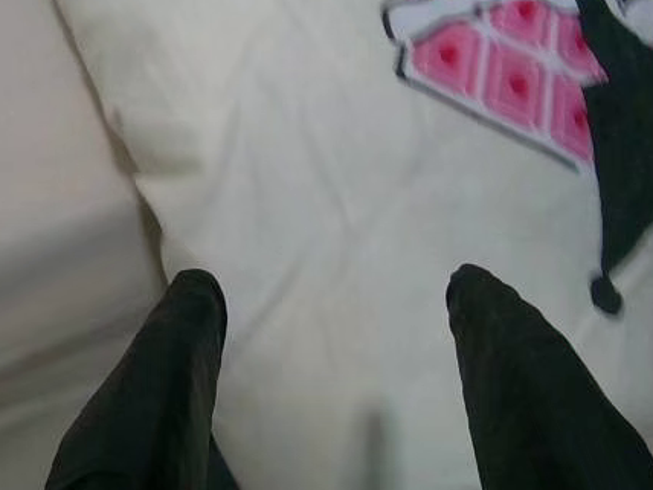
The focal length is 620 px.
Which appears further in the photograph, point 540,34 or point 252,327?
point 540,34

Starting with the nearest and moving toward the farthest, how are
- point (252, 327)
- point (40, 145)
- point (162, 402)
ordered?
point (162, 402) → point (252, 327) → point (40, 145)

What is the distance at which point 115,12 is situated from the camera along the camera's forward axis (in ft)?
0.792

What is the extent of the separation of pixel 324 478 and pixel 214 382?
0.403 ft

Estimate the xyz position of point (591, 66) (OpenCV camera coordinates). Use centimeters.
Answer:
(10.5, -7.1, 25.2)

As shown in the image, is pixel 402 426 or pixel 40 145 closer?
pixel 402 426

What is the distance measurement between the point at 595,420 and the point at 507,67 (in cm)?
18.9

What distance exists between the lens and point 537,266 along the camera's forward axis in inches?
8.84

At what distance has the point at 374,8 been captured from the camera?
22.8 centimetres

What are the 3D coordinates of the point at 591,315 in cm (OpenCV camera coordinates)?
(9.5, 2.5, 23.2)

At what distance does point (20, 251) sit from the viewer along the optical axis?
0.728 ft

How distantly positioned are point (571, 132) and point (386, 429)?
130 millimetres

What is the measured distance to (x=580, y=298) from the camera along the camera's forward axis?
231 mm

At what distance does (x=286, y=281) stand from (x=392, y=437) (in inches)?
2.36

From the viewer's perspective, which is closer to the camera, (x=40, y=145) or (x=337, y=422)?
(x=337, y=422)

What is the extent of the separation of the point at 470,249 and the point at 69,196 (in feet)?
0.489

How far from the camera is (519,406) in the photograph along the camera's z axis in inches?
3.11

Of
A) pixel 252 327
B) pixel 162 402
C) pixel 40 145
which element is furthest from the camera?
pixel 40 145

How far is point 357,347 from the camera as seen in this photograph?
0.659ft

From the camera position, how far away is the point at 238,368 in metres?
0.203

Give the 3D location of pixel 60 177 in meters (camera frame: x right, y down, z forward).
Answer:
(-0.103, -0.026, 0.236)

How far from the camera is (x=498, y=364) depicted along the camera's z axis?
0.286 ft

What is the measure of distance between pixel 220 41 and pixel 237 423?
131mm
